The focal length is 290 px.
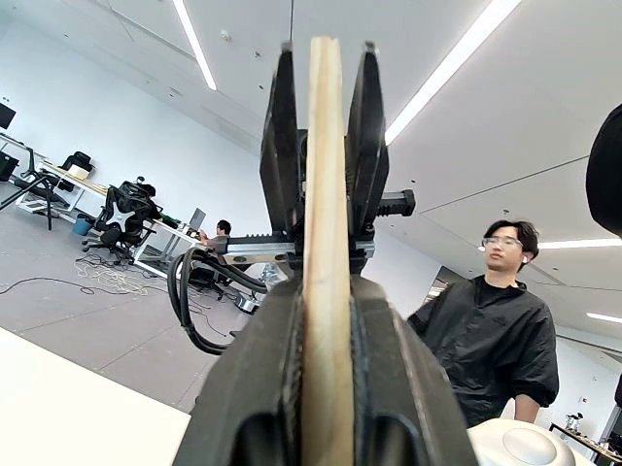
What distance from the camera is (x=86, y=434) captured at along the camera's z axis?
0.419 meters

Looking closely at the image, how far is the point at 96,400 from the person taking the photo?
49.0cm

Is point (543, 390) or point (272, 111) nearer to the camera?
point (272, 111)

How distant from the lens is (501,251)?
1047 millimetres

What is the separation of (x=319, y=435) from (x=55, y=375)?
637 millimetres

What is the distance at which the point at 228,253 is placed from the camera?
5.92 inches

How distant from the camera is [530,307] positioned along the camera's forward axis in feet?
3.263

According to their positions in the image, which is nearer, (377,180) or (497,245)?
(377,180)

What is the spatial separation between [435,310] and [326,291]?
3.763ft

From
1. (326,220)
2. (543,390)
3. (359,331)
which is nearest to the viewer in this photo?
(359,331)

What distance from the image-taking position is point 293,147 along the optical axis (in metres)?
0.103

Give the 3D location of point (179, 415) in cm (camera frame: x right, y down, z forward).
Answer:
(-27.0, 30.2, 56.0)

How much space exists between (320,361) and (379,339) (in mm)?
18

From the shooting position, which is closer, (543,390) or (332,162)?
(332,162)

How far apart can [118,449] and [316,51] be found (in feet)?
1.824

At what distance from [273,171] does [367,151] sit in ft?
0.115

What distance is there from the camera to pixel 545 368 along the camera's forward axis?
942 millimetres

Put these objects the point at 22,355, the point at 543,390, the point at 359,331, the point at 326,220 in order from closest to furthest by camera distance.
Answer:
1. the point at 359,331
2. the point at 326,220
3. the point at 22,355
4. the point at 543,390

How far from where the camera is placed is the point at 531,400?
0.955 metres

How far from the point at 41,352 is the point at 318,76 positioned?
69.3 centimetres

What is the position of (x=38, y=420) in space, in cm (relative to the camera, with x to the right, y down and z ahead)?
(-38.8, 22.6, 39.6)

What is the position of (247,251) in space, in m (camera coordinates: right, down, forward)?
(-0.037, -0.002, 0.148)

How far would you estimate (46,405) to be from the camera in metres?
0.425
